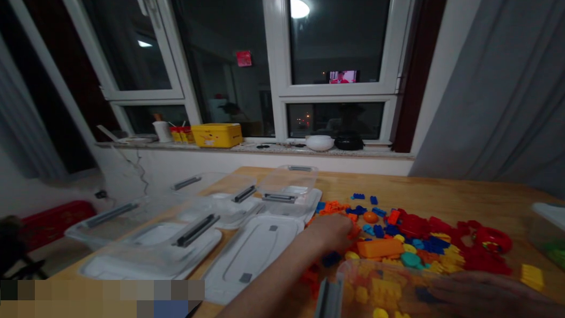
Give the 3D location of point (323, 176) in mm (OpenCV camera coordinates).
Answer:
(205, 111, 835)

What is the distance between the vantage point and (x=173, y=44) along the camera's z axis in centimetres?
93.9

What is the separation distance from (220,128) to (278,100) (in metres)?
0.36

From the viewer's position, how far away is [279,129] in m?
0.99

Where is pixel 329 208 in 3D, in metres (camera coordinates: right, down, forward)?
(0.152, 0.209, 0.556)

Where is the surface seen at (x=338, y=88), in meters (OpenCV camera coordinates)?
(0.269, -0.456, 0.762)

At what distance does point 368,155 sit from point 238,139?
71.8 centimetres

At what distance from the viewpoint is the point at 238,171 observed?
2.996ft

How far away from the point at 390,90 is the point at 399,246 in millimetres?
792

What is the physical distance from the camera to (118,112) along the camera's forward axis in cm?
129.0

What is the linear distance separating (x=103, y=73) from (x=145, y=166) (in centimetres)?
82.5

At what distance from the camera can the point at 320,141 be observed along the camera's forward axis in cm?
80.5

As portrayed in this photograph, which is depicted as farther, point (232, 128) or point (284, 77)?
point (232, 128)

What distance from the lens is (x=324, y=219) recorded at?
1.165ft

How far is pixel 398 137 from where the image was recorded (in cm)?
69.6

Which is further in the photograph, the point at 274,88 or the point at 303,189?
the point at 274,88

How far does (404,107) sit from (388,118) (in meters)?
0.15

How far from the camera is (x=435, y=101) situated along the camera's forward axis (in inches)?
21.90

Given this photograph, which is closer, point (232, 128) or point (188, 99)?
point (232, 128)

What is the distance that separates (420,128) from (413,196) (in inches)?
14.74

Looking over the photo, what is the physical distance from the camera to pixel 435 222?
439 mm
